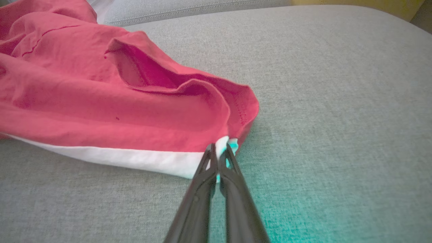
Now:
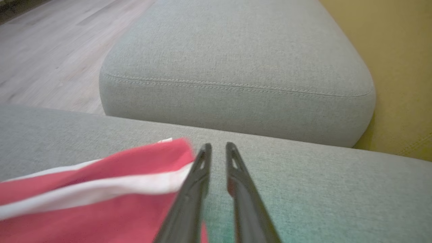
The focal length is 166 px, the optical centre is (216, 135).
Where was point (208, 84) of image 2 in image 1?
[179, 10]
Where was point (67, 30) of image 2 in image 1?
hidden
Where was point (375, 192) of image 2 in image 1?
[272, 7]
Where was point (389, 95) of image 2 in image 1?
out of view
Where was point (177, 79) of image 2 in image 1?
[159, 12]
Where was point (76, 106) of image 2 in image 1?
hidden
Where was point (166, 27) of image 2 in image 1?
out of view
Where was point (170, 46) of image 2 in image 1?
out of view
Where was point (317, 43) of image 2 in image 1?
out of view
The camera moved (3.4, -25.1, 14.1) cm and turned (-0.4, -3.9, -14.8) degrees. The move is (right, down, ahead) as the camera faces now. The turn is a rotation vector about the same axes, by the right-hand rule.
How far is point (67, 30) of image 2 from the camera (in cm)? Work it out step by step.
In image 1: hidden, so can't triangulate
Depth ≈ 114.3 cm
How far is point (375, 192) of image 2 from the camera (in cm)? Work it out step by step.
In image 1: (272, 7)
Lens distortion: too large to triangulate
Depth ≈ 14.5 cm
